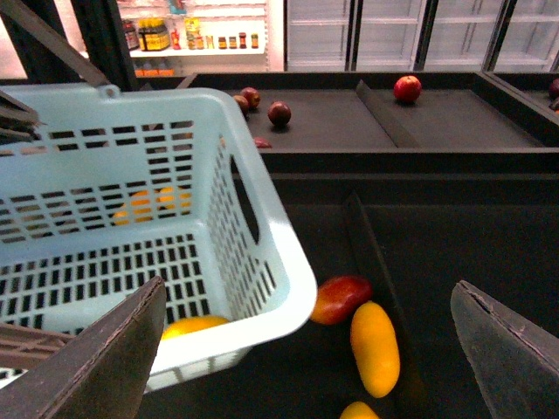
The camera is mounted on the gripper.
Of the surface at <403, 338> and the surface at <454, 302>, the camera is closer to the surface at <454, 302>.
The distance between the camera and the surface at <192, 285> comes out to 451 millimetres.
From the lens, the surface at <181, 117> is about 384 millimetres away.
